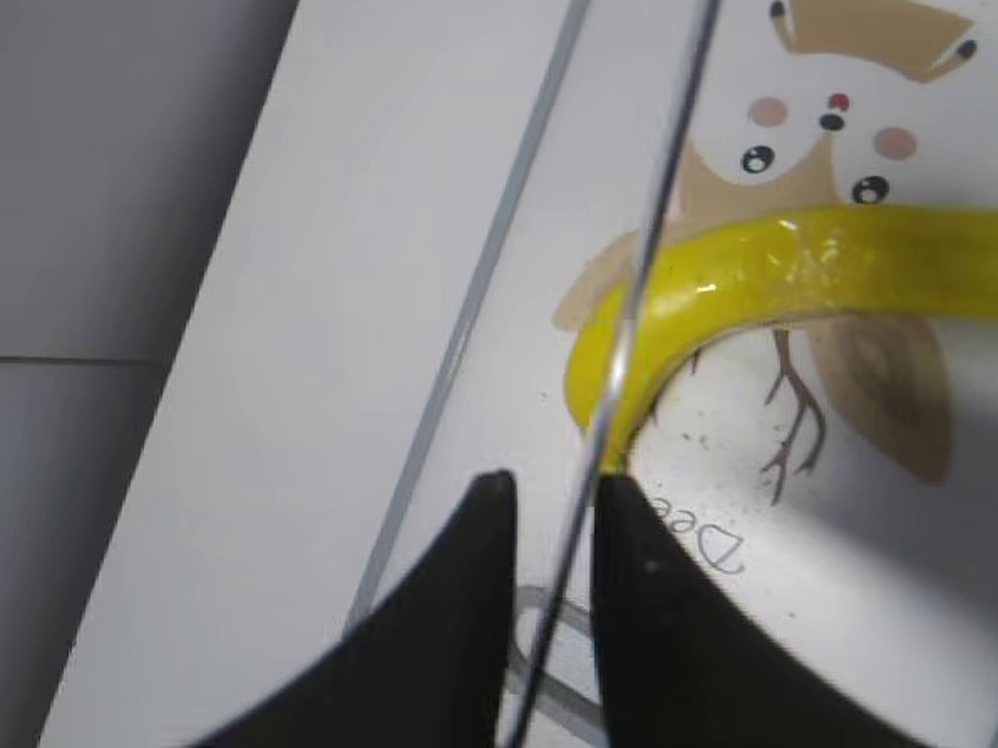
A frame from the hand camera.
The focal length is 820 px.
Operator: How far in front of the end effector tip, along its axis, is the banana located at <925, 261>? Use m.
Robot: Approx. 0.131m.
Operator: Looking at the wrist camera feed, what's the up/down separation between the banana located at <925, 261> and the gripper's pointing line? Use m.
Robot: 0.005m up.
Operator: The banana located at <925, 261> sideways from the fingers: how far? Use m.
Robot: 0.109m to the right.
